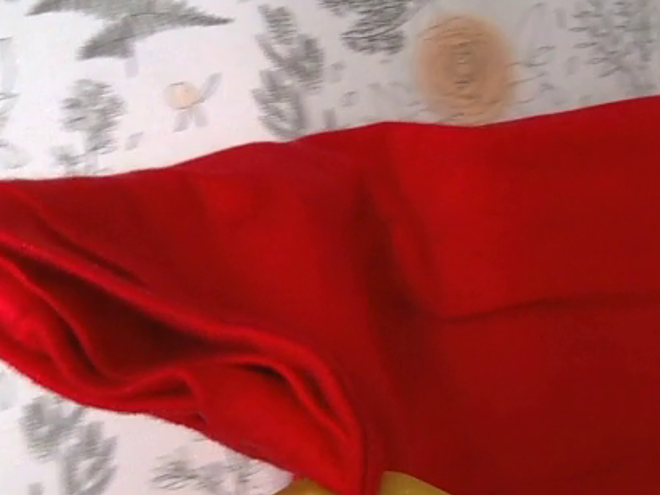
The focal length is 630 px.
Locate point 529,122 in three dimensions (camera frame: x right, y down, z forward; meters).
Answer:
(0.075, -0.047, 0.235)

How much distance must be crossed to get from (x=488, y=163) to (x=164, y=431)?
14.6 cm

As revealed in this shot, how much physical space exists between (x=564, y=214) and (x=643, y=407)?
84 mm

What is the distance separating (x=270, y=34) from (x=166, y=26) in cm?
3.5

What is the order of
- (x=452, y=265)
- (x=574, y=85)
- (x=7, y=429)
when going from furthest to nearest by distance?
(x=574, y=85) > (x=452, y=265) > (x=7, y=429)

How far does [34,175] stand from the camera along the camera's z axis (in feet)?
0.654

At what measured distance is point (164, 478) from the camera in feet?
0.673

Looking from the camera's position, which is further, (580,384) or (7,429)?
(580,384)

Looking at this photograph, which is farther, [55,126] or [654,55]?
[654,55]

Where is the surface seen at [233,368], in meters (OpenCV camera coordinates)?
(-0.014, 0.018, 0.090)

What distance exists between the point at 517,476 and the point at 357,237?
108mm

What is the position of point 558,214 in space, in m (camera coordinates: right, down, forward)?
(0.086, -0.012, 0.234)

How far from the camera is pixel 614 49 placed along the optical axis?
0.828 feet

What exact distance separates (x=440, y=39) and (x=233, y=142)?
0.087 metres

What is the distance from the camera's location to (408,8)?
9.09 inches

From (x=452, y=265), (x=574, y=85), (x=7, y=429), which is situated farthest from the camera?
(x=574, y=85)

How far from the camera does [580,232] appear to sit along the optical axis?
0.236 m

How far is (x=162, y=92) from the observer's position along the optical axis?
20.9 cm

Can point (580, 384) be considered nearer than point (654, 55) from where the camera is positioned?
Yes

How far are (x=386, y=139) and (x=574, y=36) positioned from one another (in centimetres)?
9.4

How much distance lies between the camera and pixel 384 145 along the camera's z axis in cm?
22.1

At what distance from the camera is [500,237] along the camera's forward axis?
0.226 m

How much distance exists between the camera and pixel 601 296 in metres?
0.238
